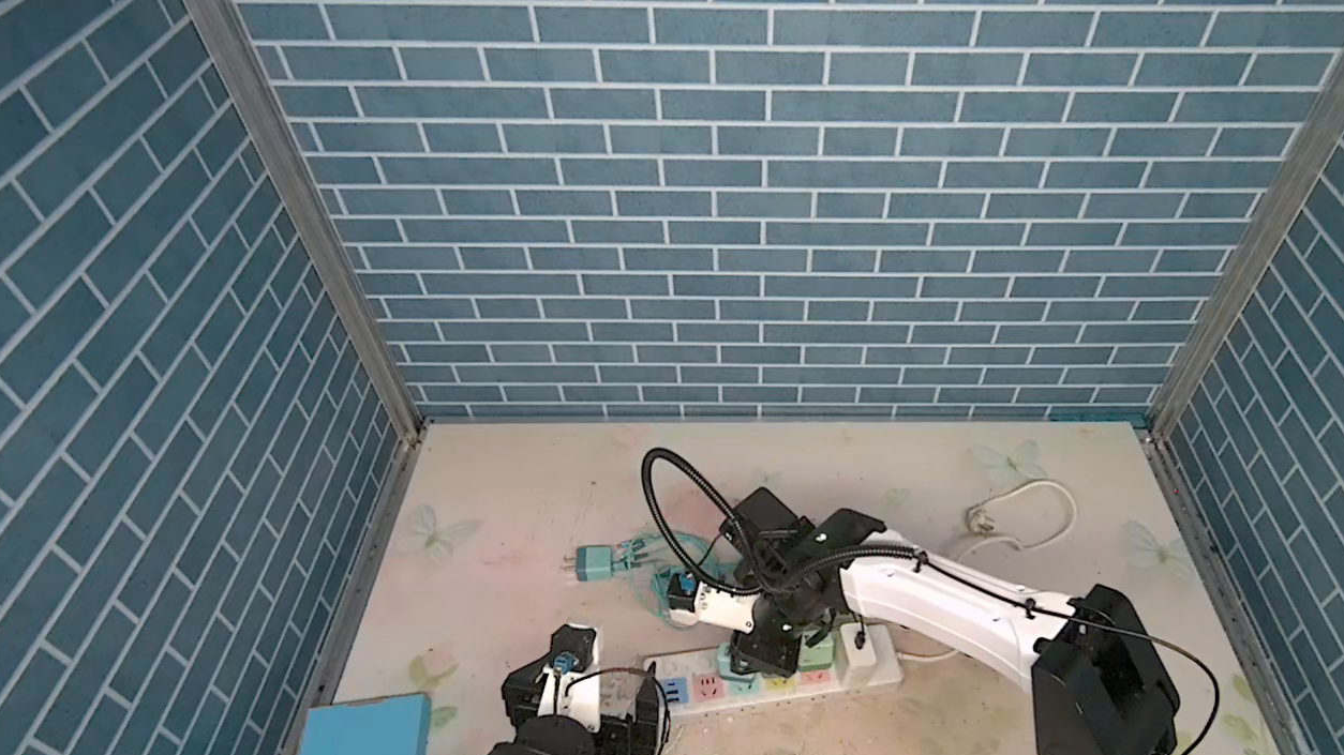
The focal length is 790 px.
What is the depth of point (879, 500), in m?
1.151
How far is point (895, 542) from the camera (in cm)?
65.1
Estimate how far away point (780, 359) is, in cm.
119.1
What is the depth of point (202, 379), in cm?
81.2
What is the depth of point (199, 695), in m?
0.805
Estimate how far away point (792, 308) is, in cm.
112.1
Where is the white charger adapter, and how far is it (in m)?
(863, 663), 0.884 m
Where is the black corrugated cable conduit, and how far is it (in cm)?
(656, 452), 74.6 cm
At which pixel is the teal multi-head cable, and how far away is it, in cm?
(671, 549), 78.1 cm
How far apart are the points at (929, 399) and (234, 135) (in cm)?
97.6
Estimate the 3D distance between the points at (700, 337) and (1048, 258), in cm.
49.3
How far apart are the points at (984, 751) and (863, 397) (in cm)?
57.8
